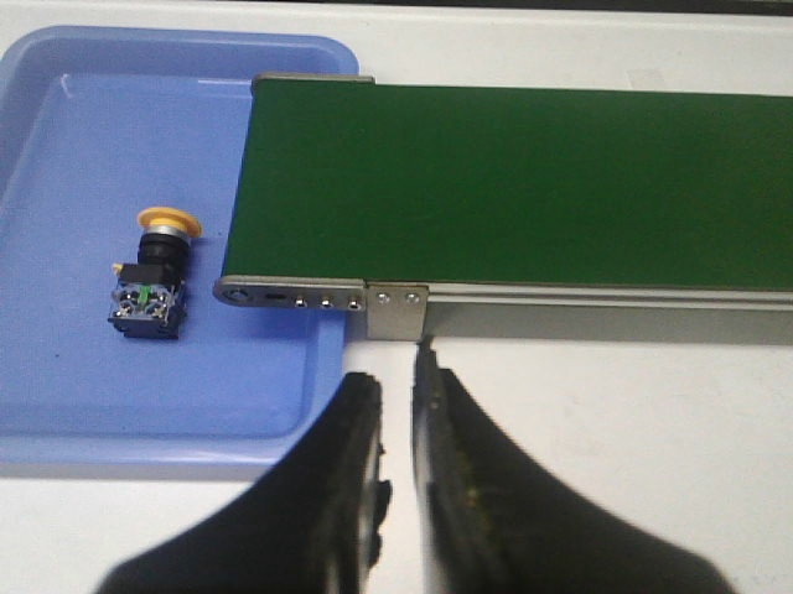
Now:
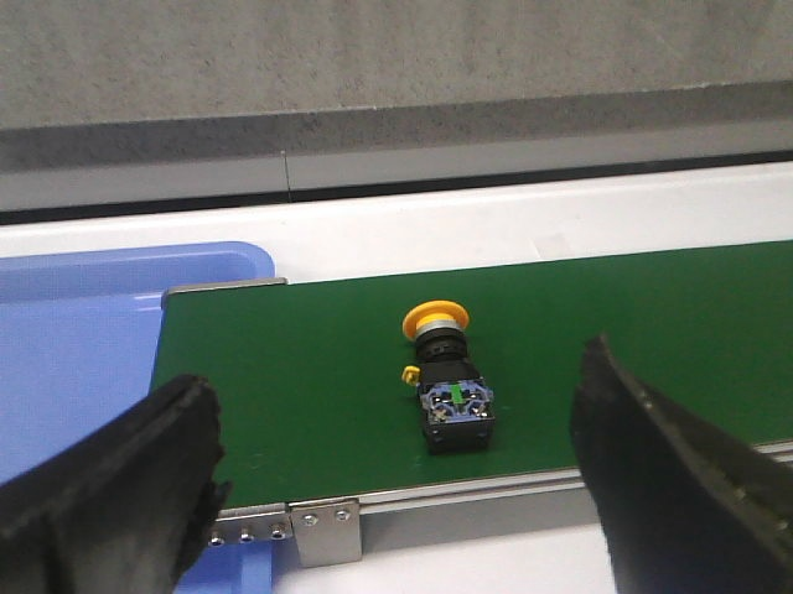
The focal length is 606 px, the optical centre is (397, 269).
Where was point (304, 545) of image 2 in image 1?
[373, 319]
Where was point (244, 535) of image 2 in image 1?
[325, 302]
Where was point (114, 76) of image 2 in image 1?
out of view
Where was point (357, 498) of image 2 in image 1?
[427, 285]
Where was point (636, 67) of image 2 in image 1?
out of view
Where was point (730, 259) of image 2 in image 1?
out of view
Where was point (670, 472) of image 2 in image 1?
on the gripper
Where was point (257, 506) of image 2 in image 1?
[338, 279]
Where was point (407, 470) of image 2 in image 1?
[475, 268]
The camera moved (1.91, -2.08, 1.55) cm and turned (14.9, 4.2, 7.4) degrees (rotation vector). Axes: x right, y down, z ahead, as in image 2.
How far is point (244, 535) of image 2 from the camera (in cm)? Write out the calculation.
Same point in image 1: (325, 302)
Lens distortion: small
Corrected for the turn = (325, 302) rotated by (-14.9, -4.2, -7.4) degrees = (290, 480)
Shift in y = 480 - 535 = -55 px
Pixels from centre = 480 - 269 = 211 px
Depth = (focal length × move down - pixels from centre × move ahead) / shift = (606 × (-2.08) - 211 × 1.55) / (-55) = (-1260.48 - 327.05) / (-55) = -1587.53 / (-55) = 28.9 cm
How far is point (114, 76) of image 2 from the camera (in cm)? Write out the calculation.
Same point in image 1: out of view, so can't triangulate
Estimated depth ≈ 54.4 cm
